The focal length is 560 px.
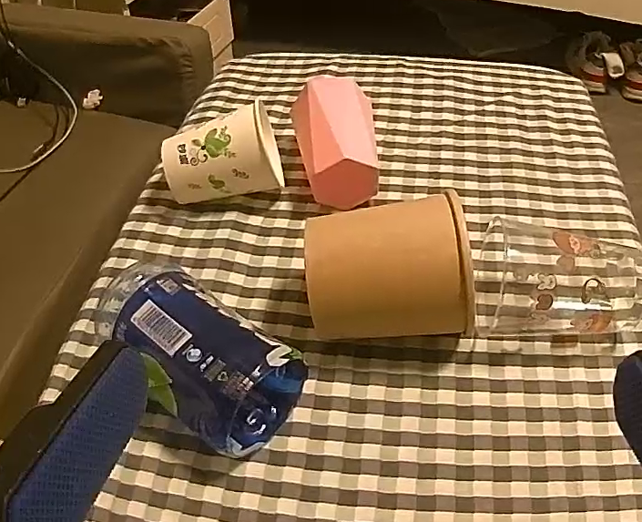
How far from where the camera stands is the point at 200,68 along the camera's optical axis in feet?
2.807

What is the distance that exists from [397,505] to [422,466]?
0.085 ft

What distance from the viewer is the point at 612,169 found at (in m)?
0.431

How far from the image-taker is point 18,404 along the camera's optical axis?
59.8 cm

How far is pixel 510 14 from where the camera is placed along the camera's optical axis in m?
1.569

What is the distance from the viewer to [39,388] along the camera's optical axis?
0.631m

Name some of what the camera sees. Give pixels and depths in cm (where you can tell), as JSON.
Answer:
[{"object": "blue-labelled clear cup", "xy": [200, 365]}, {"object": "brown paper cup", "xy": [383, 279], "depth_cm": 29.4}, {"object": "checkered table", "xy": [410, 496], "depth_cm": 27.6}, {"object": "clear glass cup", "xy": [565, 279]}, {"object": "pink faceted cup", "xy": [336, 143], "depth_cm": 39.5}]

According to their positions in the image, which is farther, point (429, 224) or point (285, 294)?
point (285, 294)

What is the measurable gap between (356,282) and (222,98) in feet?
1.029

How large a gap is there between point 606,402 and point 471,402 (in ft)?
0.271

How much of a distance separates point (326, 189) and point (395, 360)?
0.138 meters

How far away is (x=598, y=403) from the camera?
29.6cm

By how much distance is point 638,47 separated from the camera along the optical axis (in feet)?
4.332

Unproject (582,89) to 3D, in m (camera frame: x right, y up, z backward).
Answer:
(0.268, 0.173, -0.515)

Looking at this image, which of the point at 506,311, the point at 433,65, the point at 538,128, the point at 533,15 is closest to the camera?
the point at 506,311

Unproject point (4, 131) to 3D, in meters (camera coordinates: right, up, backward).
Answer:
(-0.586, 0.213, -0.892)

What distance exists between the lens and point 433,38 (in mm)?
1641

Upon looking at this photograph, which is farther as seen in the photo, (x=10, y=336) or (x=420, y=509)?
(x=10, y=336)
